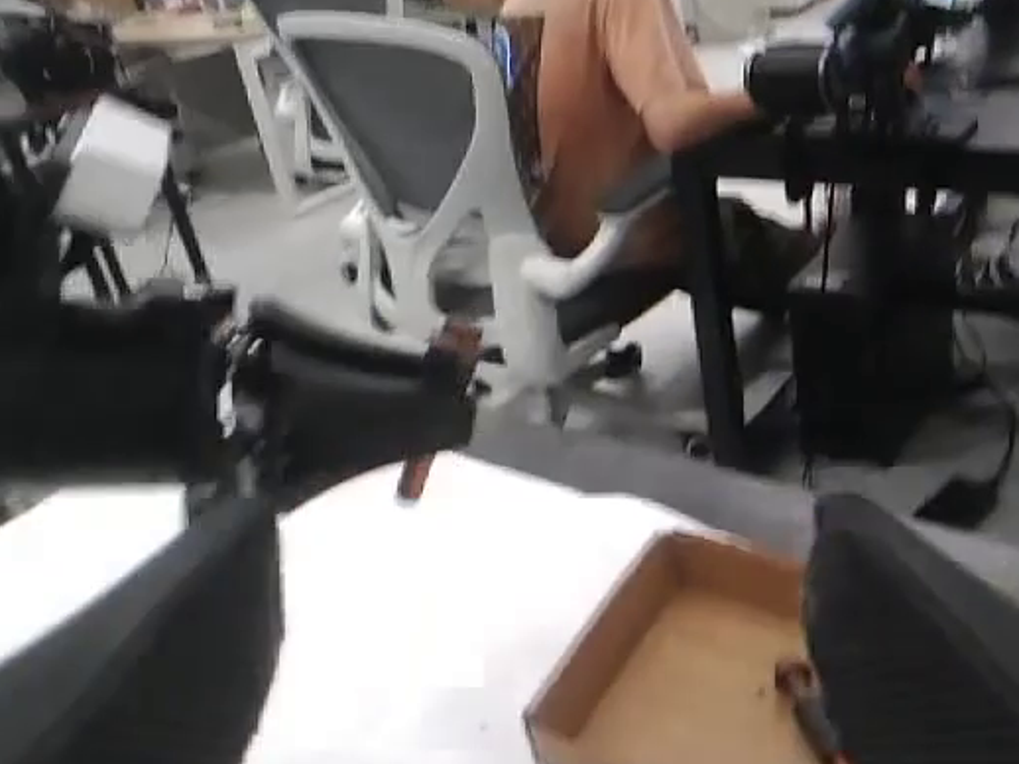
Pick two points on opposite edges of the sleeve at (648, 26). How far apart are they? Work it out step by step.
Actual size: about 11.8 cm
Edges: (602, 47), (674, 16)
Size in the image = sqrt((674 - 602)^2 + (47 - 16)^2) = 78 px
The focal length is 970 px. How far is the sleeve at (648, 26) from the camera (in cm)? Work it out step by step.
Depth = focal length * actual size / size in the image = 970 * 11.8 / 78 = 146.7 cm
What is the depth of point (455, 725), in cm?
51.9
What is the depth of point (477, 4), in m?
3.297
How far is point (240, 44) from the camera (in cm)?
339.7
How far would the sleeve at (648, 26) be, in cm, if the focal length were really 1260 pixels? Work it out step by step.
Depth = focal length * actual size / size in the image = 1260 * 11.8 / 78 = 190.6 cm
